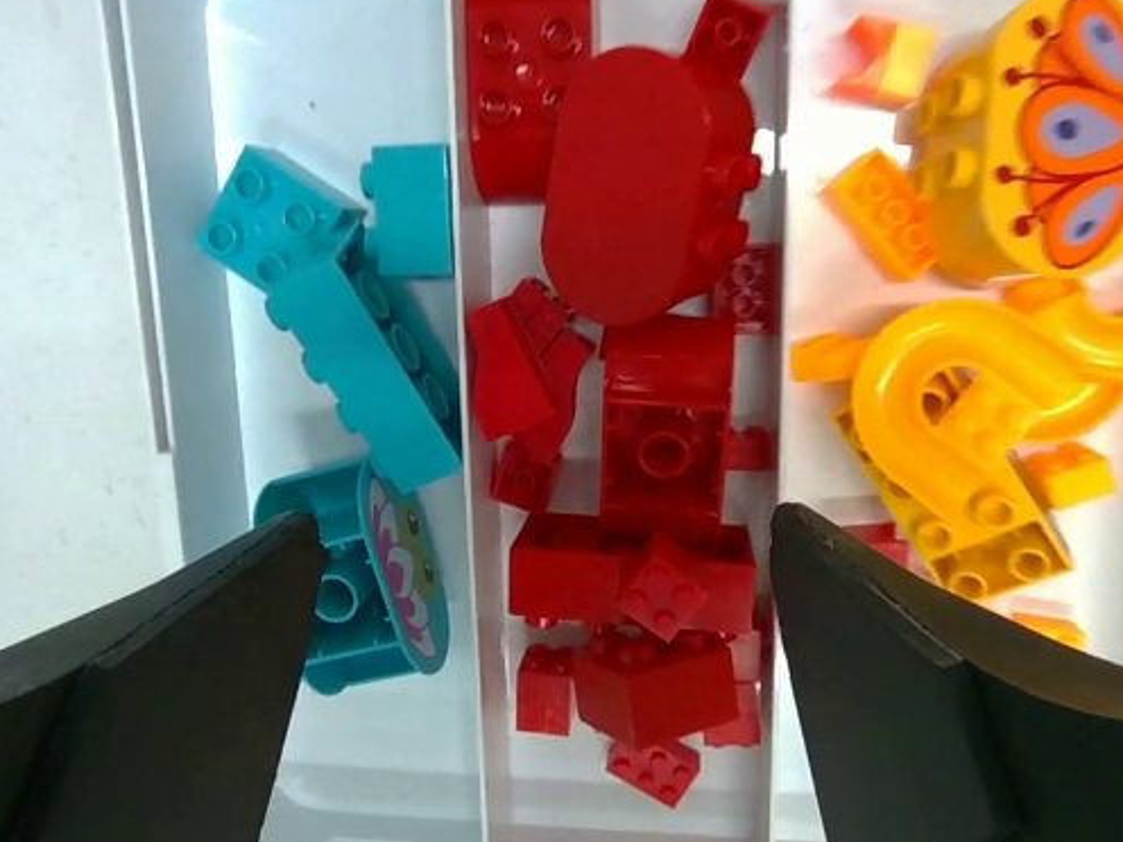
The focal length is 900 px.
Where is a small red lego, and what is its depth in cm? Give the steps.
Pixel: (542, 677)
Edge pixels: (544, 646), (544, 732)
Size in the image = 732 - 646 = 86 px
Actual size: about 2.4 cm
Distance = focal length * actual size / size in the image = 900 * 2.4 / 86 = 25.1 cm
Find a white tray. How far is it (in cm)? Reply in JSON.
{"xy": [290, 26], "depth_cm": 24.4}
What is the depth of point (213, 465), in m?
0.254
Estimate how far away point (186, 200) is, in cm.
23.8
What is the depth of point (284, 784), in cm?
29.6
